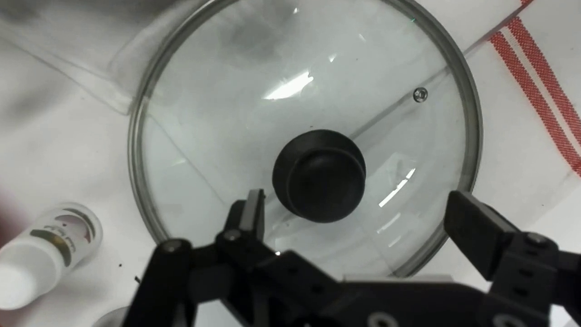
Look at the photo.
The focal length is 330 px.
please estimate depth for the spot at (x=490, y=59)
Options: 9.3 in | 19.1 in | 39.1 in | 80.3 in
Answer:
9.3 in
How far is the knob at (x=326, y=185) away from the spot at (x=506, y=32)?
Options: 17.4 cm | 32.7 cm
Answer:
17.4 cm
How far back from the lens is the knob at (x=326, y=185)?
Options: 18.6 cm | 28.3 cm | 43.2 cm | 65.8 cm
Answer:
18.6 cm
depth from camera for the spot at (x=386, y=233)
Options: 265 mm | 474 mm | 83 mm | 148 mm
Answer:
265 mm
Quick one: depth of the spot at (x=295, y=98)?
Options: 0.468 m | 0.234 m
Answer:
0.234 m
